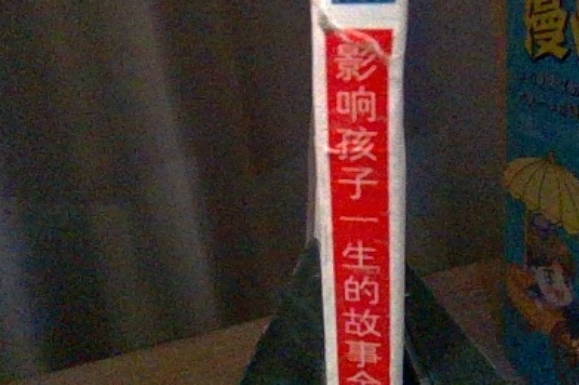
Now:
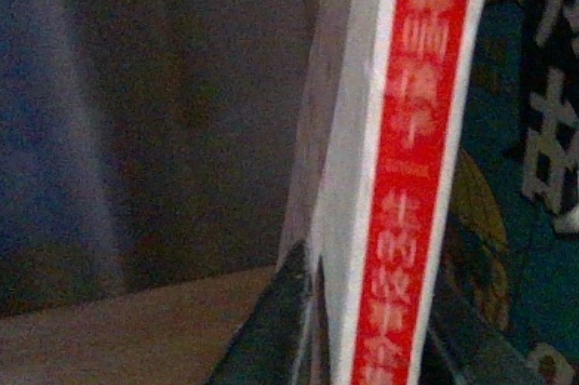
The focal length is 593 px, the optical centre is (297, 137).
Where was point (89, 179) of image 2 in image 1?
[179, 226]
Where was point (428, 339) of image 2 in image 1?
on the gripper
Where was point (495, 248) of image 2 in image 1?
out of view
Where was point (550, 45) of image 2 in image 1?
out of view
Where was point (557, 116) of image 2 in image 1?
out of view
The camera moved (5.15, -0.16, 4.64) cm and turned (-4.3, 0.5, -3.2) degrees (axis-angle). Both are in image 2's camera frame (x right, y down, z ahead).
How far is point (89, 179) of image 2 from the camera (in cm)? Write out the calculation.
Same point in image 1: (179, 226)
Lens distortion: small
Corrected for the turn = (179, 226) rotated by (4.3, -0.5, 3.2) degrees = (171, 174)
Disparity in x = 171 - 89 = 82 px
Pixels from centre = 171 - 297 = -126 px
Depth = (focal length * move right - pixels from centre * move ahead) / disparity = (593 * 5.15 - (-126) * 4.64) / 82 = (3053.95 - (-584.64)) / 82 = 3638.59 / 82 = 44.4 cm
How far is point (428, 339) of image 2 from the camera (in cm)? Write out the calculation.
Same point in image 1: it moves with the camera, so can't triangulate
Depth ~ 8.1 cm
